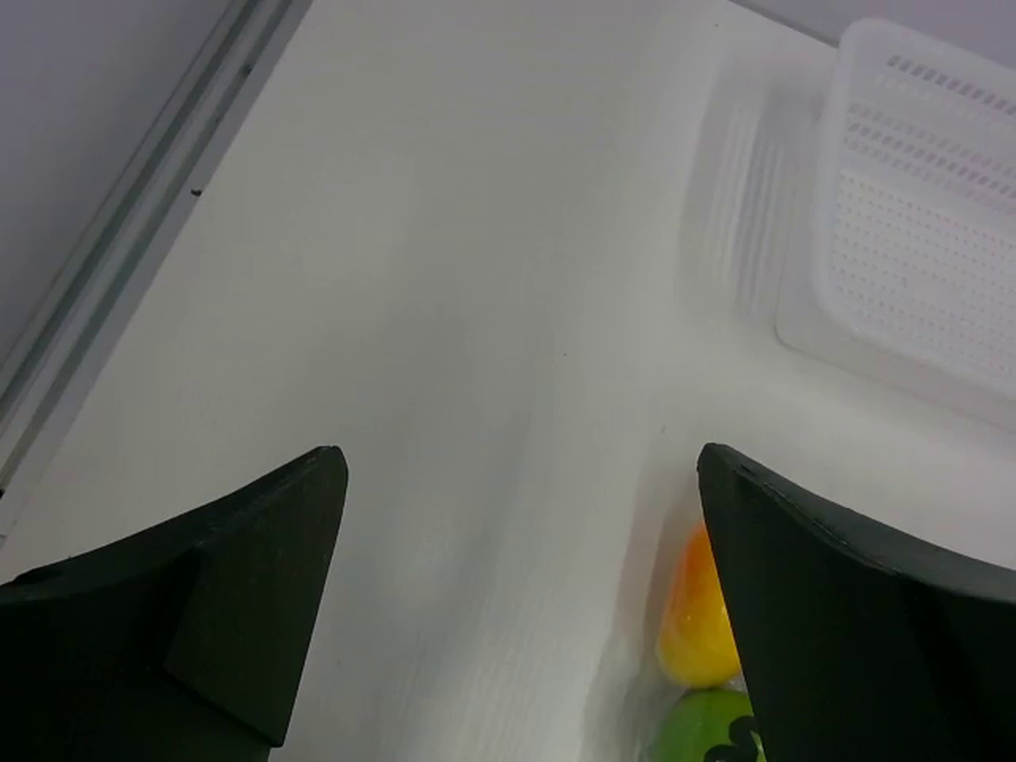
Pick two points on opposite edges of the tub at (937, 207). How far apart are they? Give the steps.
Real size ≈ 25.1 cm
Edges: (889, 383), (974, 56)
Size in the image = √((974 − 889)² + (383 − 56)²) = 338 px
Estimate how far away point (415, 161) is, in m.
0.45
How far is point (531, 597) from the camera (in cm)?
38.0
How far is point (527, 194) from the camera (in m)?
0.46
